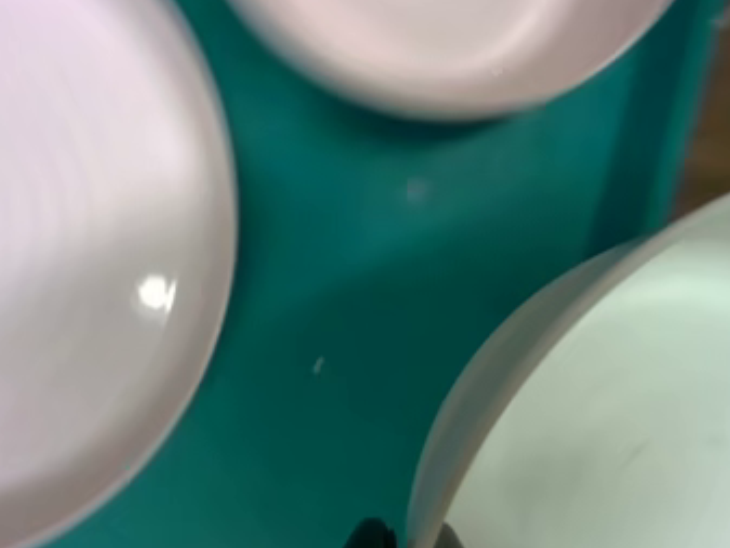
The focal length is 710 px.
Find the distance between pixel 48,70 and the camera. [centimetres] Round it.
about 20 centimetres
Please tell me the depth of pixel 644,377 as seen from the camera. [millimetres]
about 114 millimetres
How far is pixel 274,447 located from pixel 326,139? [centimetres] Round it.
about 9 centimetres
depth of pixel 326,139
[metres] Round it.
about 0.21 metres
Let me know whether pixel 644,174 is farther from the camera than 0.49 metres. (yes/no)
no
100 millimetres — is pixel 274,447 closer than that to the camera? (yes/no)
no
